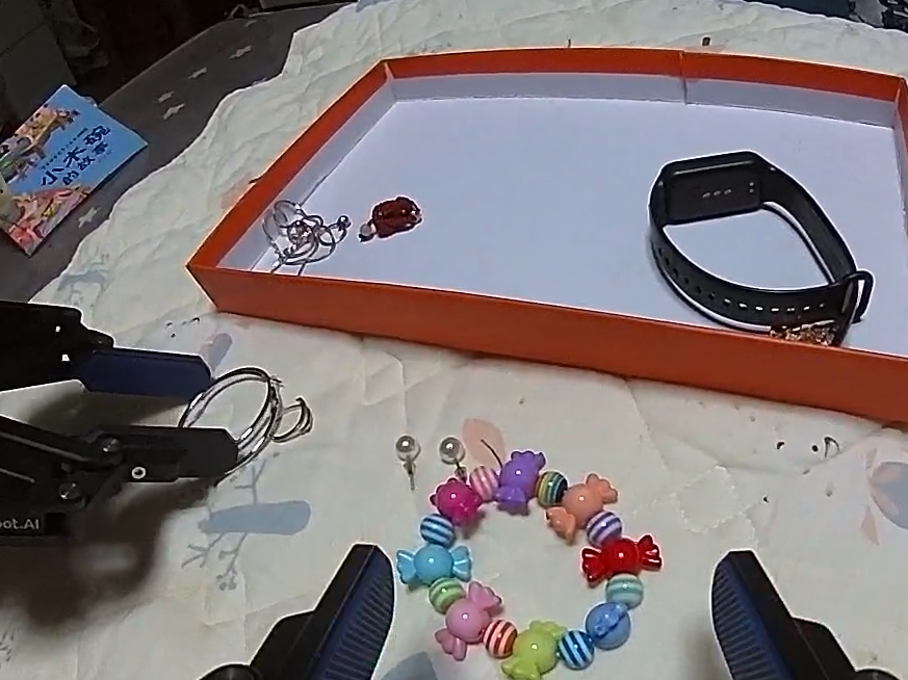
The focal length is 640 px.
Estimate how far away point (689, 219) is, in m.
0.25
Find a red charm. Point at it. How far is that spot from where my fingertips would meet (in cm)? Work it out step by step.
Where the fingertips would meet: pixel (553, 565), depth ≈ 12.9 cm
Red charm: pixel (618, 558), depth ≈ 16.4 cm
Ahead = object depth - fingertip depth = 16.4 - 12.9 = 3.5 cm
Right of the fingertips ≈ 1.7 cm
Down from the fingertips ≈ 0.8 cm
Total distance = sqrt(ahead^2 + right^2 + down^2) = sqrt(3.5^2 + 1.7^2 + 0.8^2) = 4.0 cm
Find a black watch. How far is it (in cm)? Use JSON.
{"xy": [728, 183], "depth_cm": 23.4}
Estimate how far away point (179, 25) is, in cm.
187.0
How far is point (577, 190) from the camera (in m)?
0.27
